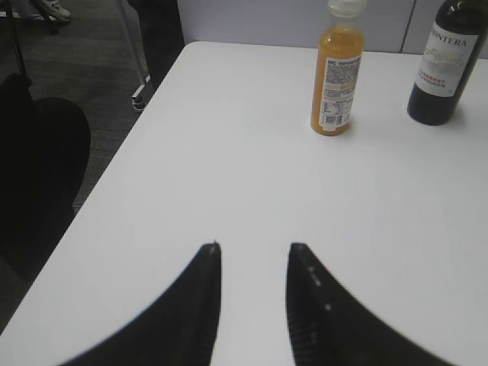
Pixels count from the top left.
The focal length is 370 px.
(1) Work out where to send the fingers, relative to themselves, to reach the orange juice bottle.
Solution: 4.0 inches right, 0.9 inches up, 14.2 inches forward
